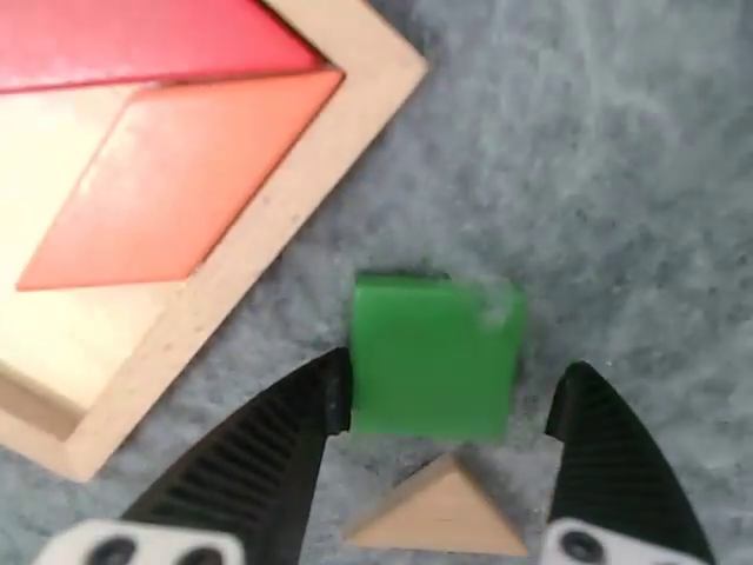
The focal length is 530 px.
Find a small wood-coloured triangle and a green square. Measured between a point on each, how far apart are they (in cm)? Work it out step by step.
Small wood-coloured triangle: pixel (437, 512), depth: about 13.1 cm
Green square: pixel (434, 356), depth: about 11.4 cm
Difference across the image: about 4.1 cm
Depth difference = 13.1 - 11.4 = 1.7 cm
Straight-line distance = sqrt(difference across the image^2 + depth difference^2) = sqrt(4.1^2 + 1.7^2) = 4.4 cm
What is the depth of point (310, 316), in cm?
11.8
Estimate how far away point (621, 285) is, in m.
0.115
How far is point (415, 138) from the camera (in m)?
0.103
